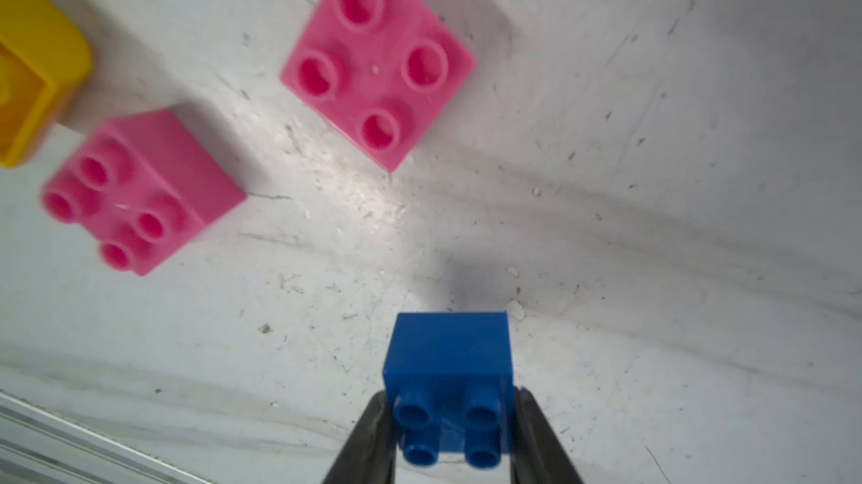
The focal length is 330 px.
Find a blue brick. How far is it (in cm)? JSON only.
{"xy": [449, 368], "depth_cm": 7.9}
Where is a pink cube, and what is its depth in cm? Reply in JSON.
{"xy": [138, 185], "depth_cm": 8.4}
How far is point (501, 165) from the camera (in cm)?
9.7
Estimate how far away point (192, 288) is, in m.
0.12
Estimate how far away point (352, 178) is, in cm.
10.1
